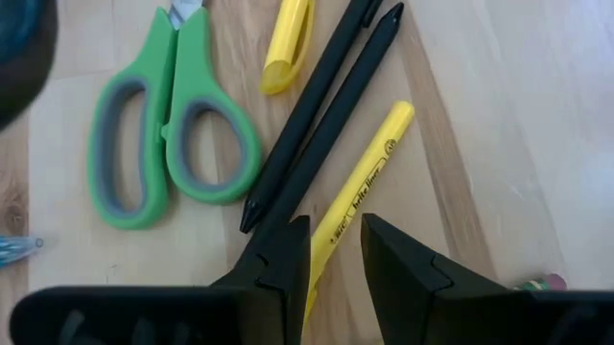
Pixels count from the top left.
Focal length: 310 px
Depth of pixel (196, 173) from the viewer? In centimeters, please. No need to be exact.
14
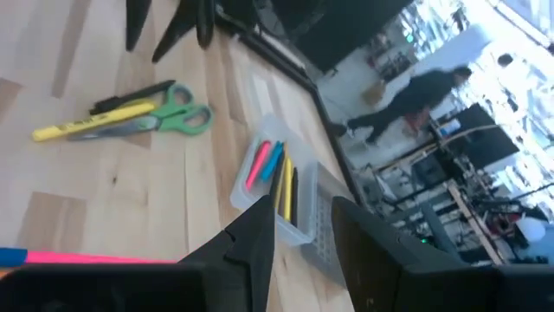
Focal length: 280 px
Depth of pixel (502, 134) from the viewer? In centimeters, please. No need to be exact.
283
